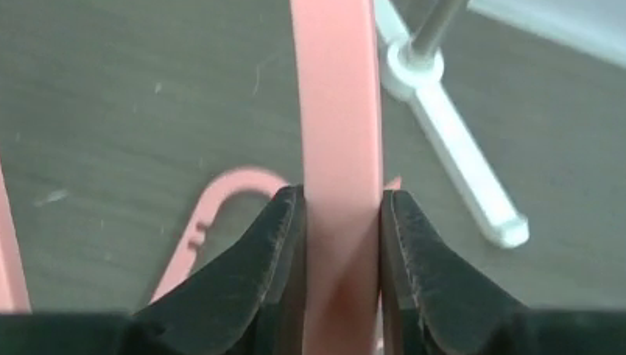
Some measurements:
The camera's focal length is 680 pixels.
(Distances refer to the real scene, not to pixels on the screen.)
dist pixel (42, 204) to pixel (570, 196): 45.5 centimeters
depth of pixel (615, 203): 63.6 centimeters
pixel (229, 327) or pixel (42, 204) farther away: pixel (42, 204)
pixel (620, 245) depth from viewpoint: 61.6 centimeters
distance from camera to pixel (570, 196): 62.4 centimeters
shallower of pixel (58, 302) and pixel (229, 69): pixel (58, 302)
